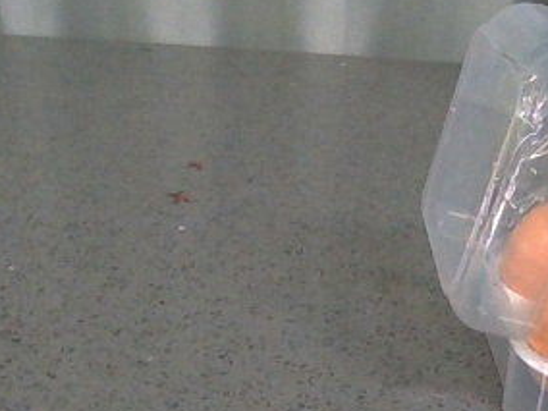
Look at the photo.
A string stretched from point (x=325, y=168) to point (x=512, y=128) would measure 27.5 cm.
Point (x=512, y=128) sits 22.5 cm from the camera.
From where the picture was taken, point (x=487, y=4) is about 72.0 cm away.
